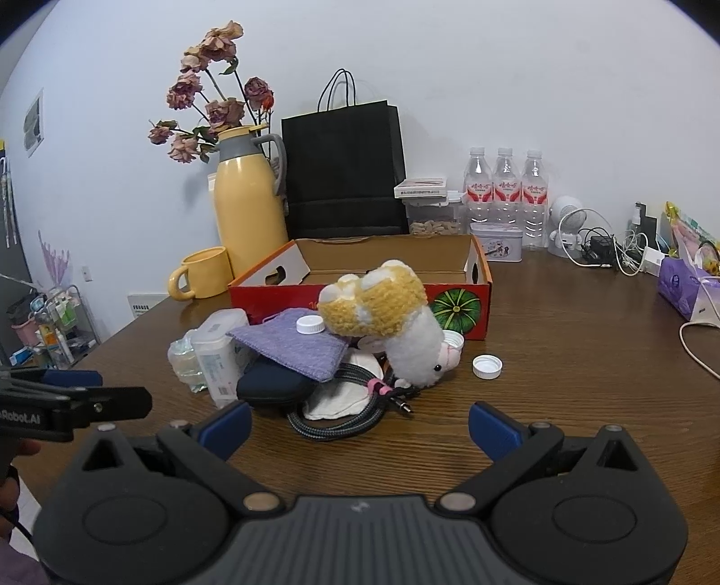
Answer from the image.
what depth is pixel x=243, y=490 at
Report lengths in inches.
2 inches
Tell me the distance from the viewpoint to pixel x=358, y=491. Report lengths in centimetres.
22 centimetres
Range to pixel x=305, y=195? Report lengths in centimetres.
70 centimetres
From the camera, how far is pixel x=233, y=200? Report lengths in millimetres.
580 millimetres
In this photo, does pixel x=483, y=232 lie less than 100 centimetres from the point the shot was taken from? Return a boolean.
true
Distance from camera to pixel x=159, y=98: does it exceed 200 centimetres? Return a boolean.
false
